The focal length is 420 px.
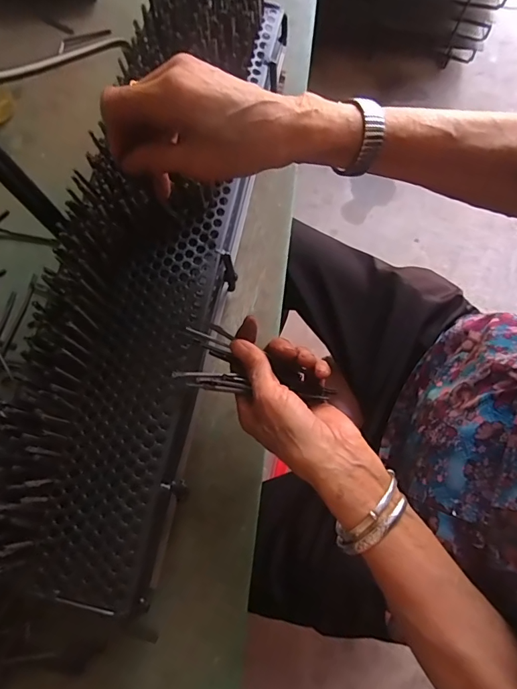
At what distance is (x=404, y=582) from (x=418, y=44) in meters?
1.521

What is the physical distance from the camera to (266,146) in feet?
0.914

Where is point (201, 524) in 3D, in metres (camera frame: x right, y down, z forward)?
(-0.055, 0.174, 0.399)

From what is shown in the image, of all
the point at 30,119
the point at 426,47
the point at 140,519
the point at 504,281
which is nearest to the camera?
the point at 140,519

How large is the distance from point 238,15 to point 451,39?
1174 mm

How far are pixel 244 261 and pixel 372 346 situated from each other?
7.32 inches

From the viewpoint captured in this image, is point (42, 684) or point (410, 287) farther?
point (410, 287)

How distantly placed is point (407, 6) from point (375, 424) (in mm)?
1243

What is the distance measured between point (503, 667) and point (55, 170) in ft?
2.076

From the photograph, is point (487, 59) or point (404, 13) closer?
point (404, 13)

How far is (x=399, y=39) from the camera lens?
1.283 m

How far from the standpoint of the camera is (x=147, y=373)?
35.3 centimetres

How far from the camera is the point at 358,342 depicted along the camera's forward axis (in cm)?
52.3

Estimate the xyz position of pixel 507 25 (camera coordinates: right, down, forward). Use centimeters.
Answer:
(79.7, -102.2, 137.0)

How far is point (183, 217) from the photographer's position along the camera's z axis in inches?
15.24

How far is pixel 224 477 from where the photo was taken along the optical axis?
417mm

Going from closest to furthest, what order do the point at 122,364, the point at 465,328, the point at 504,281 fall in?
the point at 122,364 → the point at 465,328 → the point at 504,281

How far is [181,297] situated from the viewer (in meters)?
0.371

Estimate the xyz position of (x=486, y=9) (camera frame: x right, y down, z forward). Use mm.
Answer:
(613, -899, 1151)

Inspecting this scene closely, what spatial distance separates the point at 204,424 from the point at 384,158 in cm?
28.9

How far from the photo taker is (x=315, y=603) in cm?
44.1

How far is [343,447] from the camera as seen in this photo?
0.288m
